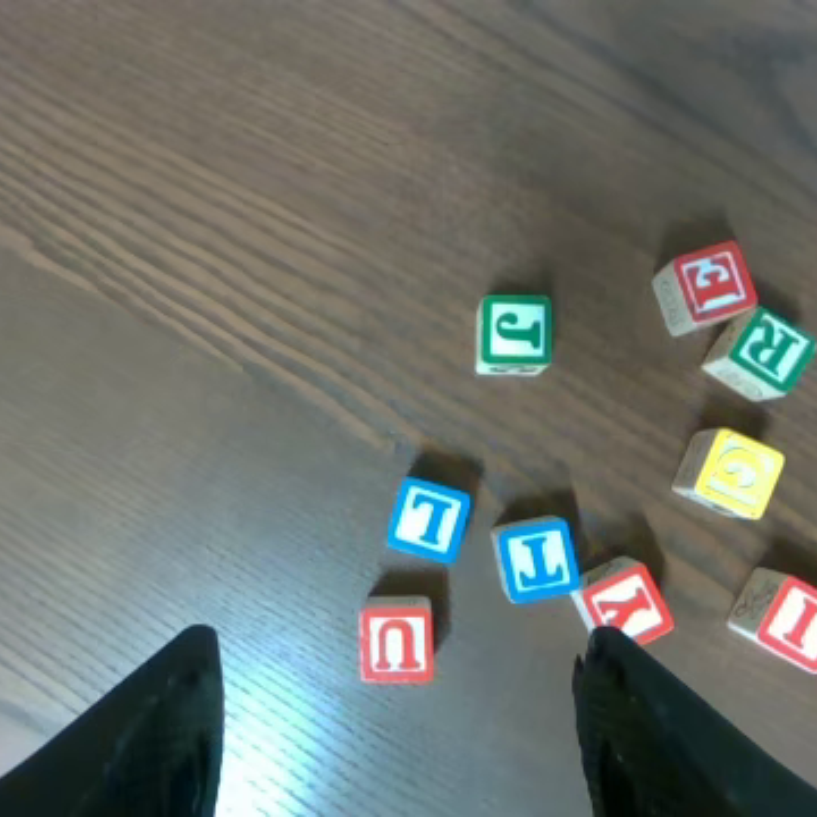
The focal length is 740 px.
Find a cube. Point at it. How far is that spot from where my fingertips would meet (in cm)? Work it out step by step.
Where the fingertips would meet: at (385, 671), depth ~ 9.5 cm
Cube: at (729, 475), depth ~ 30.8 cm
Forward = object depth - fingertip depth = 30.8 - 9.5 = 21.3 cm
Right of the fingertips ~ 14.2 cm
Down from the fingertips ~ -0.6 cm
Distance = sqrt(forward**2 + right**2 + down**2) = sqrt(21.3**2 + 14.2**2 + (-0.6)**2) = 25.6 cm
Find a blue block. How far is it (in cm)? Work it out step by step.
Position in the image: (430, 511)
Edge pixels: (394, 510), (463, 530)
Size in the image = sqrt((463 - 394)**2 + (530 - 510)**2) = 72 px
Physical size ~ 3.1 cm
Depth = focal length * physical size / size in the image = 740 * 3.1 / 72 = 31.9 cm
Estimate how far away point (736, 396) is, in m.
0.342
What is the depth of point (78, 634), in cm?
34.3
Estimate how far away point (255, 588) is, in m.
0.342
